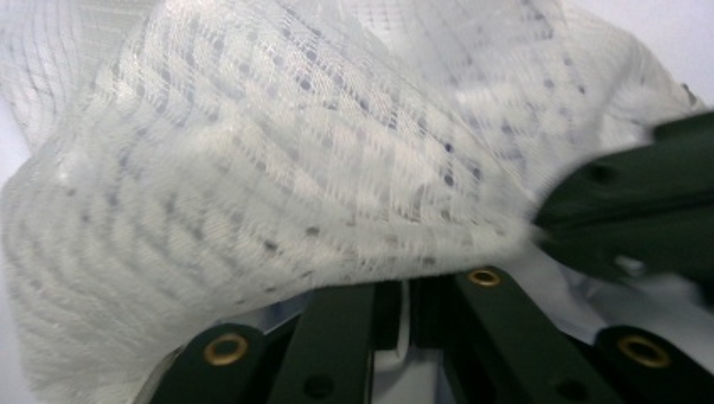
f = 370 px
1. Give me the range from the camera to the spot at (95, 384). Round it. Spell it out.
Nine centimetres
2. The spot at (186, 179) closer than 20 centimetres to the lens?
Yes
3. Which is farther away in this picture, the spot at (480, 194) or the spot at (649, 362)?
The spot at (480, 194)
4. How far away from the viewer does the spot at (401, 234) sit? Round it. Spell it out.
Nine centimetres
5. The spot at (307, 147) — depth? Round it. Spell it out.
Nine centimetres
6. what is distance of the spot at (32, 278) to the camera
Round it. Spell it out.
Nine centimetres
